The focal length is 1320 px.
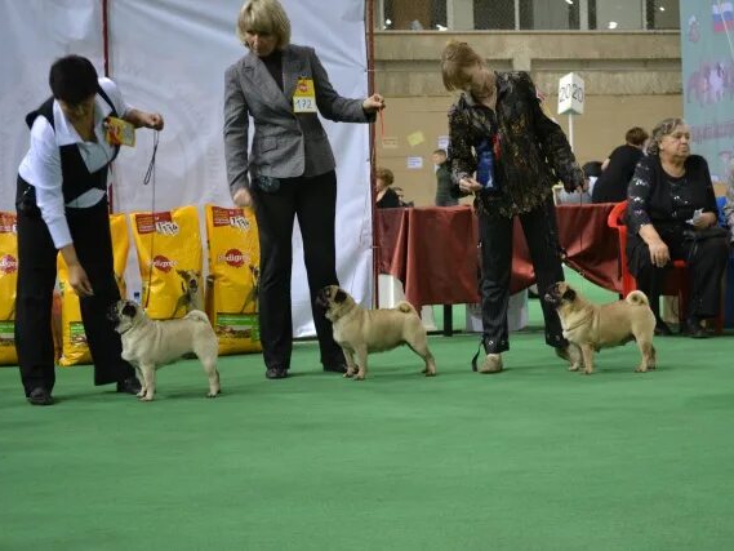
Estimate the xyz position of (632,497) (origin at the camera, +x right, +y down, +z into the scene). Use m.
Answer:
(0.54, 0.45, 2.68)

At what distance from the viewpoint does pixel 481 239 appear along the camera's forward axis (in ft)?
17.1

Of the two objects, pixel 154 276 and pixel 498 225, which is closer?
pixel 498 225

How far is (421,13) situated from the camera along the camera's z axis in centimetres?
1918

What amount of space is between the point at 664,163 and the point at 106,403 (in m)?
3.29

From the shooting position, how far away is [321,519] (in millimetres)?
2564

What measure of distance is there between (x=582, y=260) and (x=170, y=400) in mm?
3215

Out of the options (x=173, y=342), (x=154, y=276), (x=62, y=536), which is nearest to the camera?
(x=62, y=536)

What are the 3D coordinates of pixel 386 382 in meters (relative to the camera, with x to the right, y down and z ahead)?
(0.07, 0.40, 4.96)

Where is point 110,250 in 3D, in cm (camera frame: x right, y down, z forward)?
(-91, -9, 470)

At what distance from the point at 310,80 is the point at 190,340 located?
4.03 feet

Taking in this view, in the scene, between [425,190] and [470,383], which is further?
[425,190]

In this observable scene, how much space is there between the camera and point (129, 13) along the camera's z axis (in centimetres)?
660

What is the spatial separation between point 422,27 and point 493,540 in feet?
56.5

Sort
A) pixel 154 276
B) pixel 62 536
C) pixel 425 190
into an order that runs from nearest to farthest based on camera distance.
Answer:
pixel 62 536 < pixel 154 276 < pixel 425 190

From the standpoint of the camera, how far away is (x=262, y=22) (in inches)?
197

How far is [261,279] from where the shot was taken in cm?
539

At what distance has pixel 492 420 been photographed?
3876 mm

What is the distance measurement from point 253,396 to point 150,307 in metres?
1.71

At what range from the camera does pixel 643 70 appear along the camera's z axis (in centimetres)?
1928

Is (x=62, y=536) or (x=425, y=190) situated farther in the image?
(x=425, y=190)

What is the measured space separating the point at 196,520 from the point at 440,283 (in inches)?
174

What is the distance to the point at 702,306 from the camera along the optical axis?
656cm
